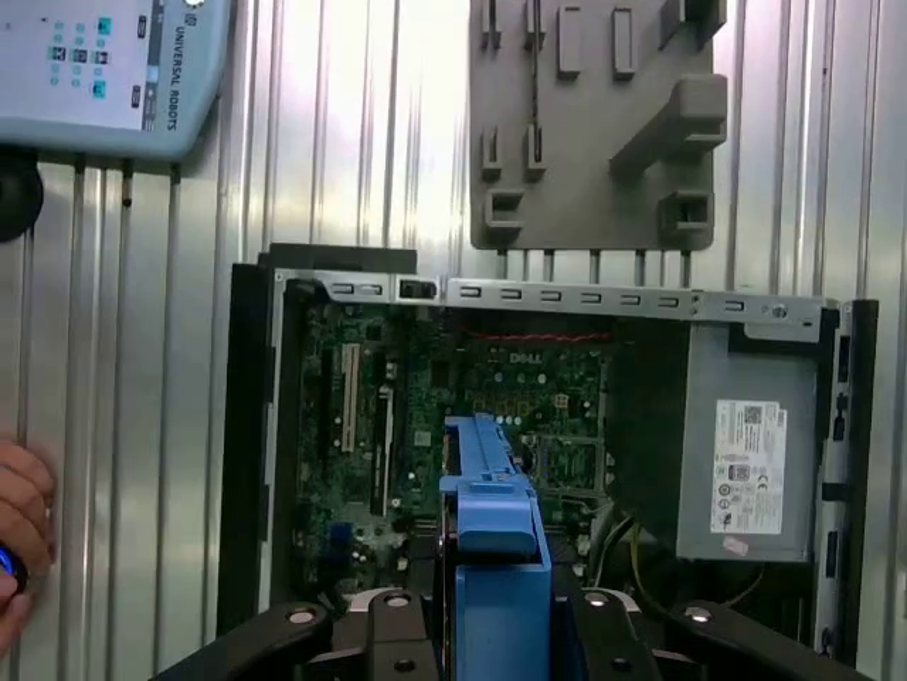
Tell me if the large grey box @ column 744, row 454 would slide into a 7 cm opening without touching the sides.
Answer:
no
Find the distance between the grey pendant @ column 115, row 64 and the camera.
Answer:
44.1 cm
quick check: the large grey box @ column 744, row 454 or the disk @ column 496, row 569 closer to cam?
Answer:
the disk
